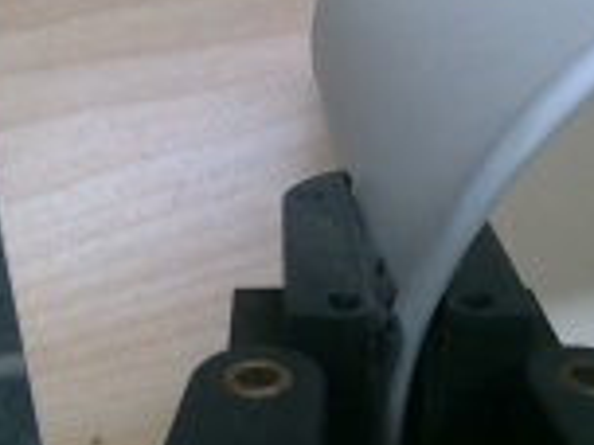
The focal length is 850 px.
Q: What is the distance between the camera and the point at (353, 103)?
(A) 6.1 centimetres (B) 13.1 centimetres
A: (B) 13.1 centimetres
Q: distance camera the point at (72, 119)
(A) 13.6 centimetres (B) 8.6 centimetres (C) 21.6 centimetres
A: (C) 21.6 centimetres
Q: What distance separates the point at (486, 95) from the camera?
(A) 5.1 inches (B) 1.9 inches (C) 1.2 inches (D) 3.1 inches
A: (D) 3.1 inches
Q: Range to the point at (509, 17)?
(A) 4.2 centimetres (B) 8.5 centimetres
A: (B) 8.5 centimetres
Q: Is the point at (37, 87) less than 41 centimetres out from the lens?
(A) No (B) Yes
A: (B) Yes
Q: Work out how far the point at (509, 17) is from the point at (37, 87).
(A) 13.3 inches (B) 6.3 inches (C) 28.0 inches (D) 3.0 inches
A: (B) 6.3 inches
